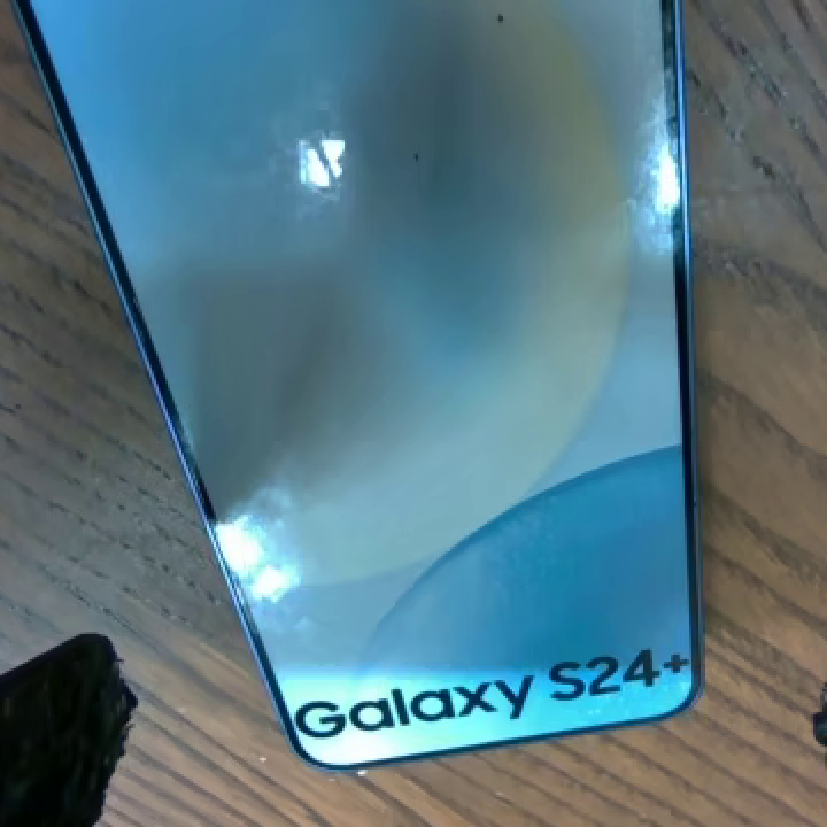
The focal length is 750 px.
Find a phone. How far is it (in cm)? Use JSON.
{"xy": [382, 171], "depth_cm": 9.4}
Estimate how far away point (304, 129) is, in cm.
9.1
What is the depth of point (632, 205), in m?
0.098
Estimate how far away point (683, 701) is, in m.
0.135
